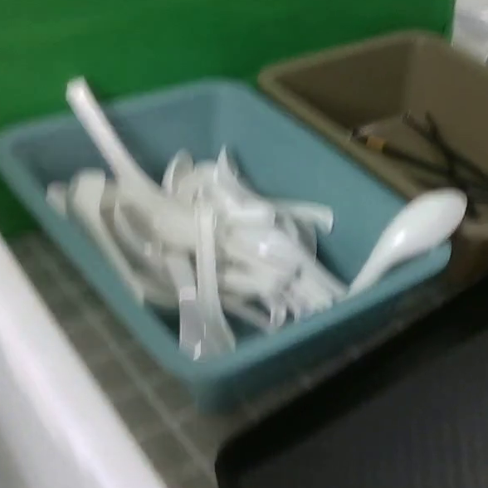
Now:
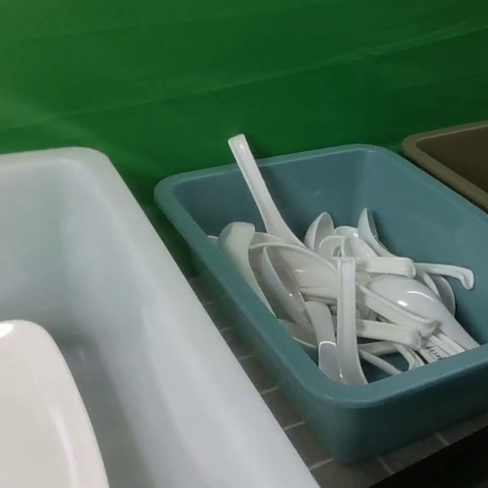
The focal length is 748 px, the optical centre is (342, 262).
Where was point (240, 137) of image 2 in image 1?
[79, 81]
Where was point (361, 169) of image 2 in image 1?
[216, 109]
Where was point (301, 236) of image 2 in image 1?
[158, 179]
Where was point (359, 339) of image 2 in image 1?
[221, 292]
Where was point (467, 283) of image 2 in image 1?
[327, 221]
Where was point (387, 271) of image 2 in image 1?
[246, 221]
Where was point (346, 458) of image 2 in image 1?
[211, 413]
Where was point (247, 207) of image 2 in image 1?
[96, 155]
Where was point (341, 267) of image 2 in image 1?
[198, 220]
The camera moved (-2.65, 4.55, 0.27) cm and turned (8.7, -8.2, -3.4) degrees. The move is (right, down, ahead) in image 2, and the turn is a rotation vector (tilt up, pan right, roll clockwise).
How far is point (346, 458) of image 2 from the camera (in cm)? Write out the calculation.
In image 1: (211, 413)
Lens distortion: small
With the camera's turn undone = (211, 413) rotated by (-8.7, 8.2, 3.4) degrees = (304, 527)
Parallax in y = 527 - 458 = 69 px
Pixels from centre = 527 - 262 = 265 px
Depth = (focal length * move down - pixels from centre * move ahead) / parallax = (748 * 4.55 - 265 * 0.27) / 69 = (3403.4 - 71.55) / 69 = 3331.85 / 69 = 48.3 cm
